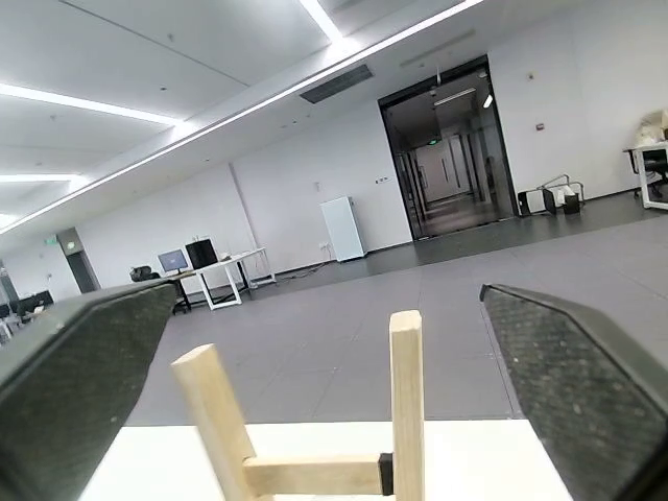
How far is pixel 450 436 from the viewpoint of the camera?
376 mm

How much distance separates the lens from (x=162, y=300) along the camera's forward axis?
0.09 meters

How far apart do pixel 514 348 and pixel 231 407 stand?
7.91 inches

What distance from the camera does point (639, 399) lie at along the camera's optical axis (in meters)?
0.04

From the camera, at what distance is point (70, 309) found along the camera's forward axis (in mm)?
61

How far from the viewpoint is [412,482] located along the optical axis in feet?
0.56

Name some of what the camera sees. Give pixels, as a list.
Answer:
- dark glazed doorway (449, 157)
- white cabinet (341, 227)

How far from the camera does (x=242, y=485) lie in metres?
0.21

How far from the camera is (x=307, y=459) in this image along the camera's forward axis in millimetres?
207

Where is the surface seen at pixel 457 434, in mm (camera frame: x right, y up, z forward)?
(148, -198, 376)

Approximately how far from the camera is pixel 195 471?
44.7 cm

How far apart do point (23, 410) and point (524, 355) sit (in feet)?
0.32

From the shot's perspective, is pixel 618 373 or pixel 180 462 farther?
pixel 180 462

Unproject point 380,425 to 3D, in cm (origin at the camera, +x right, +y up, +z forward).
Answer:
(6.4, -21.4, 43.0)

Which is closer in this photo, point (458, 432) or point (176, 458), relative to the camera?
point (458, 432)

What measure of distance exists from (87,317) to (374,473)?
0.615 ft

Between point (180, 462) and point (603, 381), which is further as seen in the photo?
point (180, 462)
